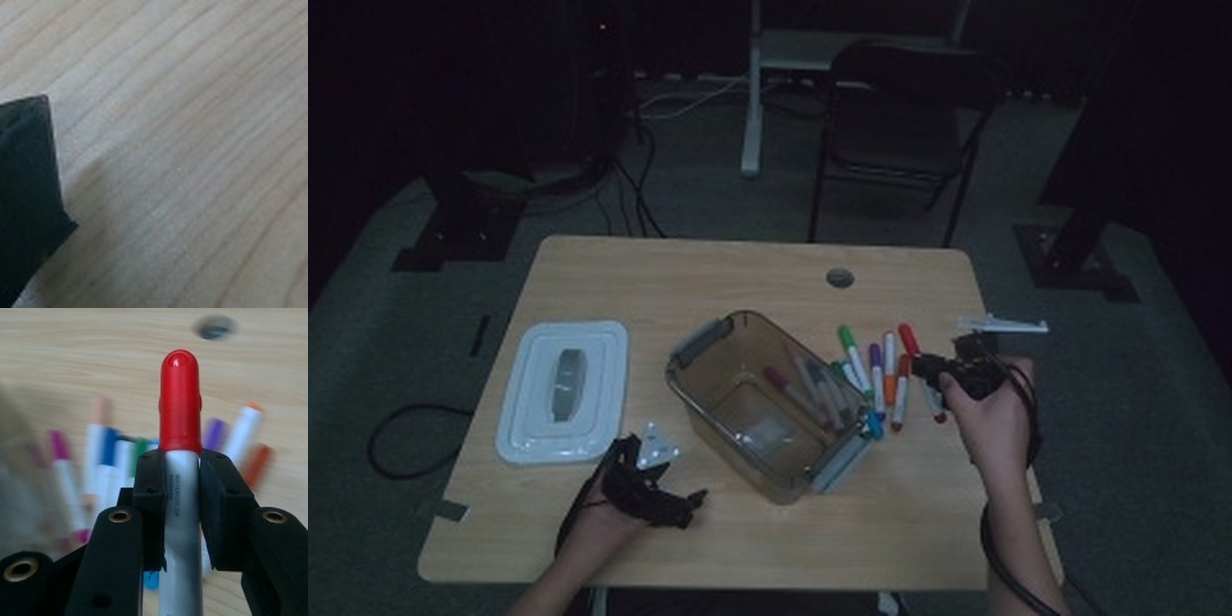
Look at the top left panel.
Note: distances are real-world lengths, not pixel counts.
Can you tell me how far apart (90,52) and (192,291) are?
0.168 feet

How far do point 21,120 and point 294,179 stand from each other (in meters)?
0.047

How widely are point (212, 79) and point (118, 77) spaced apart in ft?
0.061

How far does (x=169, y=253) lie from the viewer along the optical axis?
99 millimetres

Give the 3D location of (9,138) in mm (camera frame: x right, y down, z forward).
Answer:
(-18, -2, 79)

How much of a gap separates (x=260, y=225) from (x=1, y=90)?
57mm

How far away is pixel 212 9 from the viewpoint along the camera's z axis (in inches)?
4.47

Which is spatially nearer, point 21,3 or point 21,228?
point 21,228

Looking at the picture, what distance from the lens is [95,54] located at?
0.375ft

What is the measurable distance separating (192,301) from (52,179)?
0.100 ft

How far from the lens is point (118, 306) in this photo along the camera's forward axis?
0.320 ft

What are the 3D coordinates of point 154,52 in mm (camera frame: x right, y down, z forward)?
(0, -20, 112)

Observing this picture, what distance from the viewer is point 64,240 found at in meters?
0.102

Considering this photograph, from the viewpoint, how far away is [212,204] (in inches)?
3.93

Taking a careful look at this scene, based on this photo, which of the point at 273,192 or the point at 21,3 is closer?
the point at 273,192

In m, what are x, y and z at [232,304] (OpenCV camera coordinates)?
(0.013, 0.025, 0.094)

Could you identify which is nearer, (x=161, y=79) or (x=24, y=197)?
(x=24, y=197)

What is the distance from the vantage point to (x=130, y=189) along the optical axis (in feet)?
0.340

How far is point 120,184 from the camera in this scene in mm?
104

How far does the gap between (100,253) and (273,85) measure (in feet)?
0.144

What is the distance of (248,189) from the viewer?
100 millimetres
